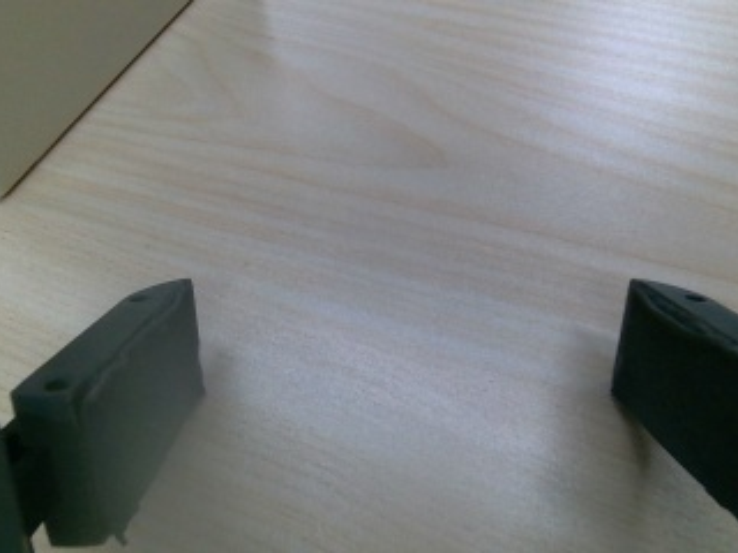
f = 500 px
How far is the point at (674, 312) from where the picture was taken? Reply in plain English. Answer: 85 mm.
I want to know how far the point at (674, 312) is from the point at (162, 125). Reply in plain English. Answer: Close to 163 mm.
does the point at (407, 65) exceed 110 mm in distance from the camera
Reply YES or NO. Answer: YES
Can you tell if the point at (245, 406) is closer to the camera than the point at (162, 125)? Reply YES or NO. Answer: YES
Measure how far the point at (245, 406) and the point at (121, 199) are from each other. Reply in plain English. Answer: 81 mm
